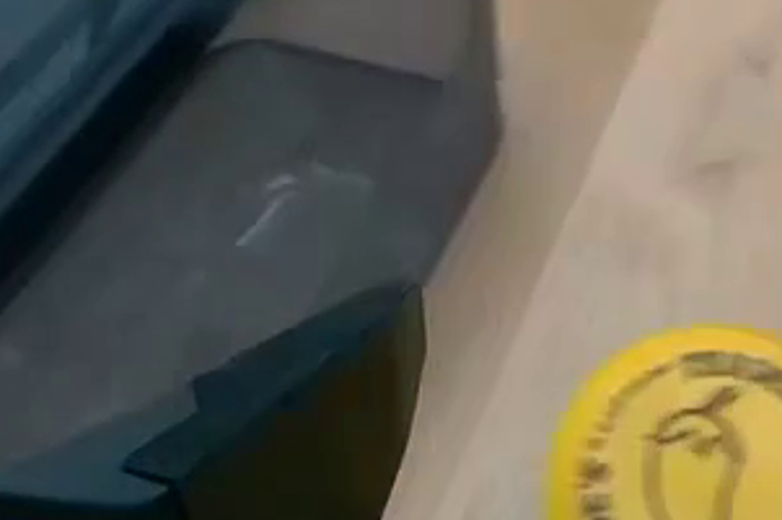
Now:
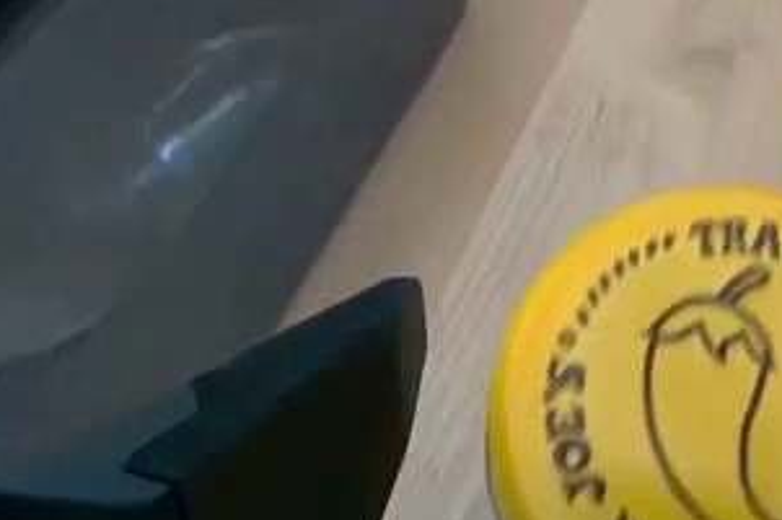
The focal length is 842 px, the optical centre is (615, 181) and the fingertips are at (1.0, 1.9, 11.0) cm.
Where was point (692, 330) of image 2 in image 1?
[684, 435]
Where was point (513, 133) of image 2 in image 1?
[546, 249]
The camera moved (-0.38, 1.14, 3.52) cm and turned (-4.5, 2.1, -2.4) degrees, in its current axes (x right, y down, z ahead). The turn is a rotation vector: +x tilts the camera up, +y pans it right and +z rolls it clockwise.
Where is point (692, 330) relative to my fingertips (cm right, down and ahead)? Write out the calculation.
Same point in image 1: (684, 435)
Lens distortion: small
Without the rotation = (684, 435) rotated by (4.5, -2.1, 2.4) degrees = (643, 366)
Disparity in x = 643 - 692 = -49 px
Pixels from centre = 643 - 615 = 28 px
Depth = (focal length * move right - pixels from centre * move ahead) / disparity = (842 * (-0.38) - 28 * 3.52) / (-49) = (-319.96 - 98.56) / (-49) = -418.52 / (-49) = 8.5 cm
Right of the camera = (x - centre x) * depth / focal length = (692 - 615) * 8.5 / 842 = 0.8 cm
Down from the camera = (y - centre y) * depth / focal length = (330 - 181) * 8.5 / 842 = 1.5 cm
From the fingertips = (right, down, depth) - fingertips = (0.8, 1.5, 8.5) - (1.0, 1.9, 11.0) = (-0.2, -0.4, -2.5) cm
Between the fingers? maybe
